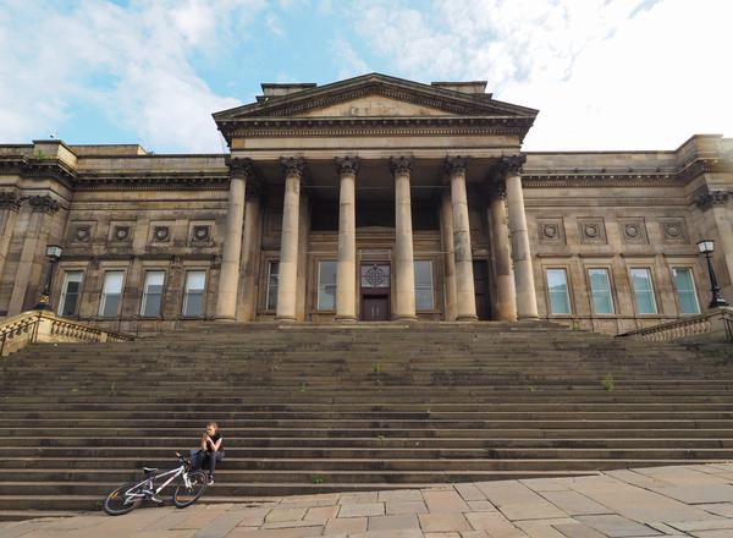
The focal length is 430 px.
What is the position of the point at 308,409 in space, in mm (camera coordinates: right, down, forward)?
(-1440, 3471, 10555)

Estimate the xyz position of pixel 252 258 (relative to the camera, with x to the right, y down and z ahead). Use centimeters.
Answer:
(-656, -60, 2444)

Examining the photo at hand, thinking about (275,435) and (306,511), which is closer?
(306,511)

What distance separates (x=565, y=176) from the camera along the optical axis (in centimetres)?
2739

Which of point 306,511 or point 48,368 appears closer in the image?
point 306,511

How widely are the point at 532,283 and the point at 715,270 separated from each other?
13.4m

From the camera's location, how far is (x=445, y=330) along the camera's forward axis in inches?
702

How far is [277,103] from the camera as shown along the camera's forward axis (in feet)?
73.4

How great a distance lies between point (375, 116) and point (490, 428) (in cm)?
1721

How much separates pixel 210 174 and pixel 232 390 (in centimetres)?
1927

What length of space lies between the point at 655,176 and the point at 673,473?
25459 mm

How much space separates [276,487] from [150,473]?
2.19 meters

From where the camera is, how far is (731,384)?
1180 centimetres

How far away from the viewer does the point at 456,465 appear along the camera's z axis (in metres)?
8.38

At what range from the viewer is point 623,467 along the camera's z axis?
8297 mm

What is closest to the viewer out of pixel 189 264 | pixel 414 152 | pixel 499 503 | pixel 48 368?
pixel 499 503

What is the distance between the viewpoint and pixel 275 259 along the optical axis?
84.1ft

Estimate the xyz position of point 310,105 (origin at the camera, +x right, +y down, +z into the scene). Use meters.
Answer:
(-2.97, -8.70, 22.70)

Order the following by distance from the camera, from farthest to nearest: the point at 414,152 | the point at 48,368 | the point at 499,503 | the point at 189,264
1. the point at 189,264
2. the point at 414,152
3. the point at 48,368
4. the point at 499,503

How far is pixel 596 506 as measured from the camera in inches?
232

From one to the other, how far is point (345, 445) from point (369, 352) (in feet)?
18.5

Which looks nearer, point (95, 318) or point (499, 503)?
point (499, 503)

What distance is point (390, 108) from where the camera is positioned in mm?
22875
